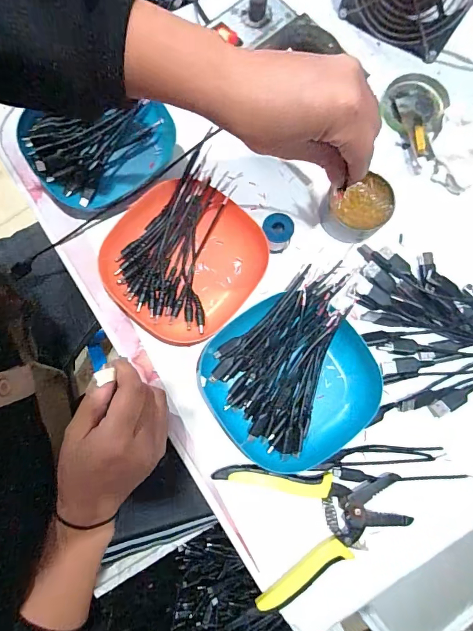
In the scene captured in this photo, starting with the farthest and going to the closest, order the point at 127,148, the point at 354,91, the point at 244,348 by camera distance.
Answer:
the point at 127,148 → the point at 244,348 → the point at 354,91

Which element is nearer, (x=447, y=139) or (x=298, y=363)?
(x=298, y=363)

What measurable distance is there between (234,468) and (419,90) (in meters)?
0.436

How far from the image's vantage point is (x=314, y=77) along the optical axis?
245 mm

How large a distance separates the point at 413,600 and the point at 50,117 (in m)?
0.806

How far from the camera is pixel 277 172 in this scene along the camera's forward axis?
0.405m

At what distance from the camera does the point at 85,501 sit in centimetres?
27.2

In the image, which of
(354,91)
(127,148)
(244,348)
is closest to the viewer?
(354,91)

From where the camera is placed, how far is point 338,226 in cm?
39.5

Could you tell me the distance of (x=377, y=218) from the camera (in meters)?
0.383

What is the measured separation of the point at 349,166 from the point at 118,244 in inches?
8.29

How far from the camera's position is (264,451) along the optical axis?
1.088 ft

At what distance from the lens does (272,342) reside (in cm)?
34.5

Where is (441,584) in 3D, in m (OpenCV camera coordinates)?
(0.315, 0.419, 0.598)

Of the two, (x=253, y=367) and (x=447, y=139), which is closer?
(x=253, y=367)

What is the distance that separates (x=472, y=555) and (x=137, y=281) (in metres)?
0.676

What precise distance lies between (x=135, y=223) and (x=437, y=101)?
1.117 ft

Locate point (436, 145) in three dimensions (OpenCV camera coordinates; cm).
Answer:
(19.8, -16.9, 41.6)

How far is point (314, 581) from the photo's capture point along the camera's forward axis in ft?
1.035

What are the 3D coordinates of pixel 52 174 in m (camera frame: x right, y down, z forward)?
(-0.184, -0.139, 0.372)

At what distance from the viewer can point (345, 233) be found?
39.4cm

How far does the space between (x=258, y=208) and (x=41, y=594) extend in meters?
0.389

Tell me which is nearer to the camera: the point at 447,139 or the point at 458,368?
the point at 458,368
